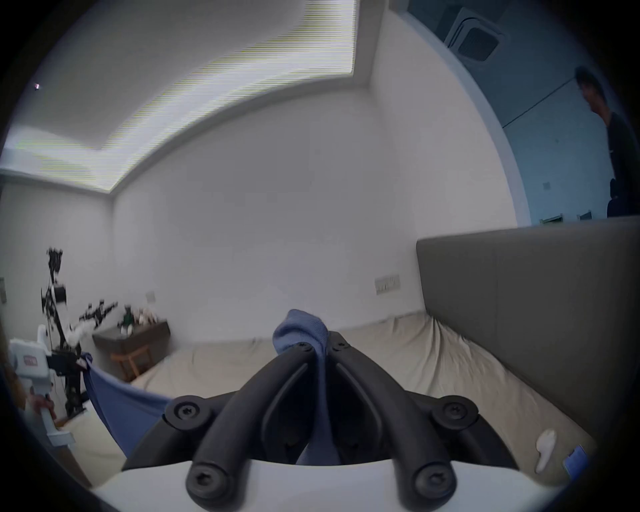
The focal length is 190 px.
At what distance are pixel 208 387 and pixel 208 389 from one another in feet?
0.09

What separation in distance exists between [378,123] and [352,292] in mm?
1249

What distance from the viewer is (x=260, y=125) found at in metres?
1.28

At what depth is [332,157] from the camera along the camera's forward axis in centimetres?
121.4

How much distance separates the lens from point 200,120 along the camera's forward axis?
1131 mm

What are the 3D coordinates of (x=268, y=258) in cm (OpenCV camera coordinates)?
(-36.5, 1.1, 130.8)

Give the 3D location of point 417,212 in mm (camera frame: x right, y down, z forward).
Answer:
(653, -296, 1146)

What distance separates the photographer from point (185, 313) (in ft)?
4.74

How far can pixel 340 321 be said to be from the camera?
125.2cm

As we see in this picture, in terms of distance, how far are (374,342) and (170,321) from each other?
192.9cm

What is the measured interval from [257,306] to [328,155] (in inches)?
47.47

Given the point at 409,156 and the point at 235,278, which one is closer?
the point at 409,156

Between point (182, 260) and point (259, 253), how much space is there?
820 mm

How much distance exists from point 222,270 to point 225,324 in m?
0.46

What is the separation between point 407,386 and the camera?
0.58 meters

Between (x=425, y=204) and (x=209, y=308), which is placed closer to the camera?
(x=425, y=204)

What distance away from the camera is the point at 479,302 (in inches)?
24.23

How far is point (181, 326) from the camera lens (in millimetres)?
1466

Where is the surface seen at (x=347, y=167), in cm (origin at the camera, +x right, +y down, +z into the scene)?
(18.9, -60.8, 120.2)

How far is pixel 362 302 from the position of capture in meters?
1.23
